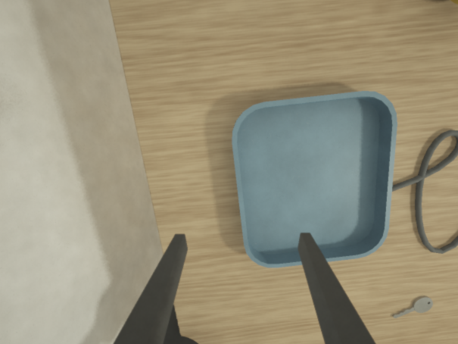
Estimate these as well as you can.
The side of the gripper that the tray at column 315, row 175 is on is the right.
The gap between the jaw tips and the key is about 0.36 m.
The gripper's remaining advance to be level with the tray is 0.14 m.
